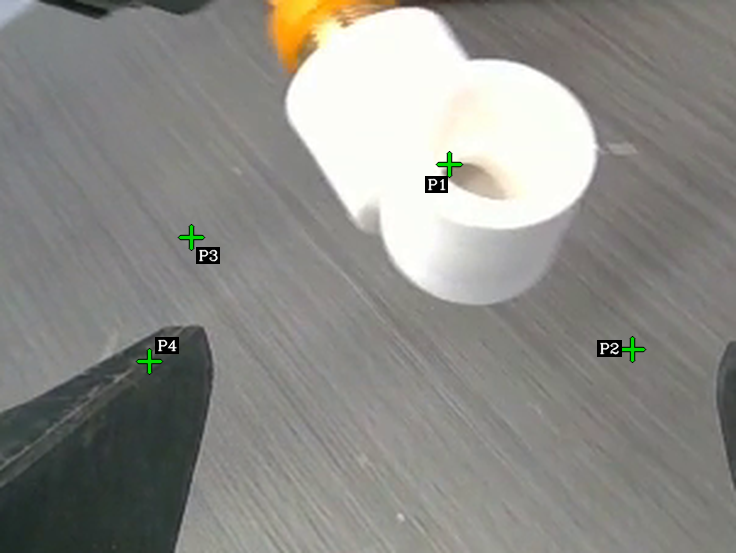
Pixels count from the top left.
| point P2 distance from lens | 0.43 m |
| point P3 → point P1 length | 0.41 m |
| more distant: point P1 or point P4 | point P1 |
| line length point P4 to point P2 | 0.33 m |
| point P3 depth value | 0.55 m |
